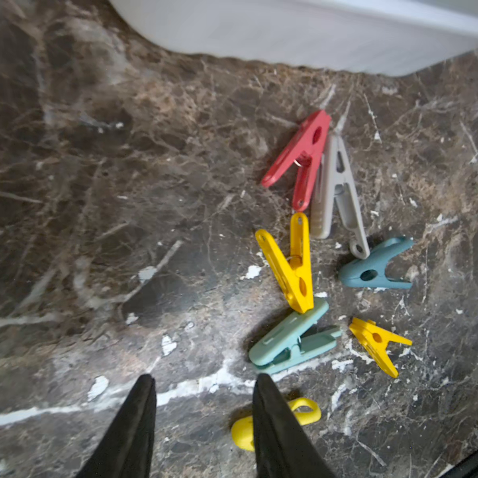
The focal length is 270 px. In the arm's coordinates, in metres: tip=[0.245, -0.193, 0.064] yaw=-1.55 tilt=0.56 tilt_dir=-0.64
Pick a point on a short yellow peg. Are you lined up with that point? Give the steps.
Short yellow peg: pixel (377, 341)
Where the gripper would land: (167, 334)
Offset right in the picture ≈ 0.151 m
Offset up in the picture ≈ -0.022 m
Picture right, in the arm's axes = (cos(yaw), sin(yaw)) = (cos(-1.55), sin(-1.55)) = (0.021, -1.000)
Picture up, in the arm's axes = (-sin(yaw), cos(yaw)) = (1.000, 0.021)
Move = offset right * picture right + offset up * picture up = 0.151 * (0.021, -1.000) + (-0.022) * (1.000, 0.021) = (-0.019, -0.151) m
Goal = tip + move = (0.245, -0.193) + (-0.019, -0.151) = (0.226, -0.344) m
Distance to move = sqrt((-0.019)^2 + (-0.151)^2) = 0.152 m
Lined up (within 0.02 m)? 0.152 >= 0.02, so no
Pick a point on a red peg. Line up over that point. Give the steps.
Red peg: pixel (301, 160)
Where the gripper would land: (167, 334)
Offset right in the picture ≈ 0.082 m
Offset up in the picture ≈ 0.093 m
Picture right, in the arm's axes = (cos(yaw), sin(yaw)) = (cos(-1.55), sin(-1.55)) = (0.021, -1.000)
Picture up, in the arm's axes = (-sin(yaw), cos(yaw)) = (1.000, 0.021)
Move = offset right * picture right + offset up * picture up = 0.082 * (0.021, -1.000) + 0.093 * (1.000, 0.021) = (0.095, -0.080) m
Goal = tip + move = (0.245, -0.193) + (0.095, -0.080) = (0.340, -0.273) m
Distance to move = sqrt(0.095^2 + (-0.080)^2) = 0.124 m
Lined up before the move (within 0.02 m)? 0.124 >= 0.02, so no
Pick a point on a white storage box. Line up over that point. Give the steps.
White storage box: pixel (321, 32)
Where the gripper would land: (167, 334)
Offset right in the picture ≈ 0.056 m
Offset up in the picture ≈ 0.132 m
Picture right, in the arm's axes = (cos(yaw), sin(yaw)) = (cos(-1.55), sin(-1.55)) = (0.021, -1.000)
Picture up, in the arm's axes = (-sin(yaw), cos(yaw)) = (1.000, 0.021)
Move = offset right * picture right + offset up * picture up = 0.056 * (0.021, -1.000) + 0.132 * (1.000, 0.021) = (0.133, -0.053) m
Goal = tip + move = (0.245, -0.193) + (0.133, -0.053) = (0.378, -0.246) m
Distance to move = sqrt(0.133^2 + (-0.053)^2) = 0.143 m
Lined up before the move (within 0.02 m)? 0.143 >= 0.02, so no
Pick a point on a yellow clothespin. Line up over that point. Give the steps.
Yellow clothespin: pixel (305, 409)
Where the gripper would land: (167, 334)
Offset right in the picture ≈ 0.089 m
Offset up in the picture ≈ -0.055 m
Picture right, in the arm's axes = (cos(yaw), sin(yaw)) = (cos(-1.55), sin(-1.55)) = (0.021, -1.000)
Picture up, in the arm's axes = (-sin(yaw), cos(yaw)) = (1.000, 0.021)
Move = offset right * picture right + offset up * picture up = 0.089 * (0.021, -1.000) + (-0.055) * (1.000, 0.021) = (-0.053, -0.090) m
Goal = tip + move = (0.245, -0.193) + (-0.053, -0.090) = (0.192, -0.283) m
Distance to move = sqrt((-0.053)^2 + (-0.090)^2) = 0.104 m
Lined up before the move (within 0.02 m)? 0.104 >= 0.02, so no
